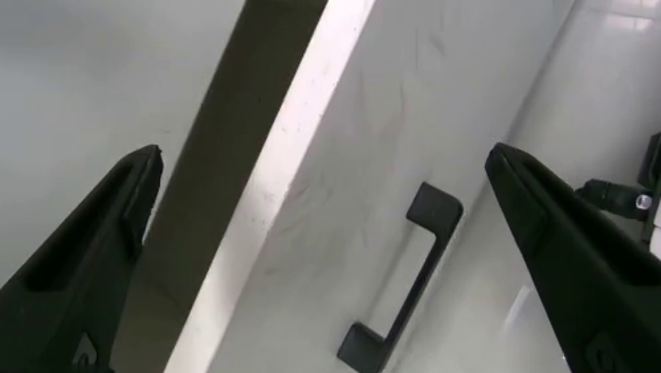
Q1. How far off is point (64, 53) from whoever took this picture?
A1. Maybe 11.5 centimetres.

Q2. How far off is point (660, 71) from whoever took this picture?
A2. Maybe 60.3 centimetres.

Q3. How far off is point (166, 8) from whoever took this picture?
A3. Maybe 13.2 centimetres.

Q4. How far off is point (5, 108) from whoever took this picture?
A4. Maybe 10.9 centimetres.

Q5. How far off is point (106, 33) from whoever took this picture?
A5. Maybe 12.1 centimetres.

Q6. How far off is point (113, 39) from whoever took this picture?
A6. Maybe 12.3 centimetres.

